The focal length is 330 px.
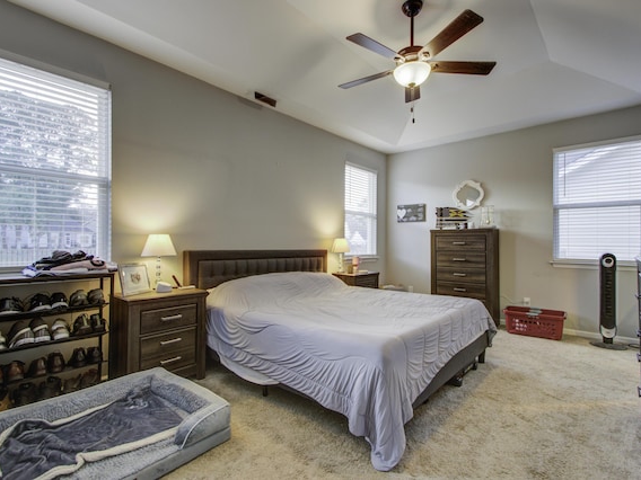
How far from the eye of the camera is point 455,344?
8.82 feet

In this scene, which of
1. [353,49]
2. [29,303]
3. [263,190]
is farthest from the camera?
[263,190]

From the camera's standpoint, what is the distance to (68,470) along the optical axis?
163cm

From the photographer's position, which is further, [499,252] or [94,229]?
[499,252]

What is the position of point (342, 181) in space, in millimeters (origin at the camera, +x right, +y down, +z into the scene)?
(359, -949, 5388)

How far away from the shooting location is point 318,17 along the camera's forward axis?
3.04 meters

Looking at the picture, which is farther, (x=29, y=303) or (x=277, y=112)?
(x=277, y=112)

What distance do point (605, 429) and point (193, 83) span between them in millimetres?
4597

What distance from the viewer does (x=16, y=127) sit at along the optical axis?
2.54 m

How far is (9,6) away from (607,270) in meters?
6.33

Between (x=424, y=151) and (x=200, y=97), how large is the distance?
3927mm

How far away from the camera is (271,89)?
376 cm

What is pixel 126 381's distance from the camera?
238 centimetres

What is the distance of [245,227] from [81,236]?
5.38 feet

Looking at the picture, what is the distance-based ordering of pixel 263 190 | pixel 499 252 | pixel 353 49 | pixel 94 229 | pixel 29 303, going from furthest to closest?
1. pixel 499 252
2. pixel 263 190
3. pixel 353 49
4. pixel 94 229
5. pixel 29 303

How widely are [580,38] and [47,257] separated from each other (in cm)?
511

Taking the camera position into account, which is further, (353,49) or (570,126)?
(570,126)

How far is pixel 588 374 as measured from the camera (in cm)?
312

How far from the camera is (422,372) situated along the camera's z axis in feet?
7.32

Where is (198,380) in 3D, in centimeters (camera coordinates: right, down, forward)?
(-110, 127, 298)

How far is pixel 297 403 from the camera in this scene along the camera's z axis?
256 centimetres

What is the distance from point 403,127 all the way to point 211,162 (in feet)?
10.5

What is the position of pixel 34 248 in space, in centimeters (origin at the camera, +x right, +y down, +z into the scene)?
(-226, 7, 262)
